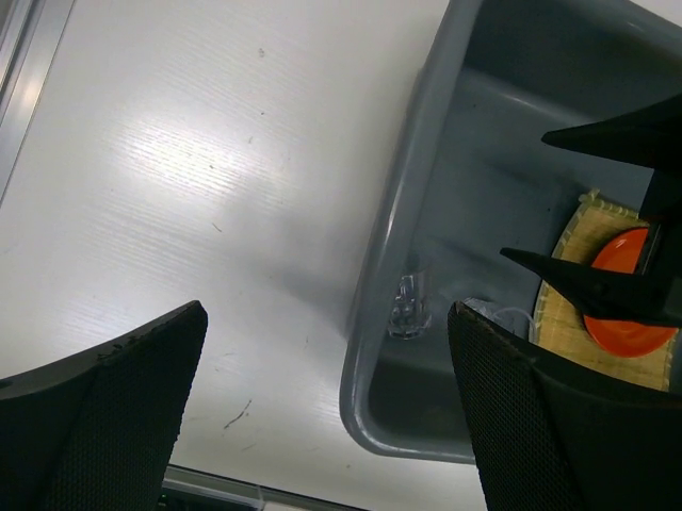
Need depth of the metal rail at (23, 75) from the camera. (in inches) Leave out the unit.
13.8

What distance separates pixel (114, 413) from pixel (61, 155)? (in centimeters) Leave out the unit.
36.0

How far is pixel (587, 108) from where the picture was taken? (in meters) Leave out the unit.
0.434

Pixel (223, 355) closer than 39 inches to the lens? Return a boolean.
true

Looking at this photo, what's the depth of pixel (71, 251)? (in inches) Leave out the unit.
14.8

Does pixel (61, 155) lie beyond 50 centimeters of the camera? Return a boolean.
false

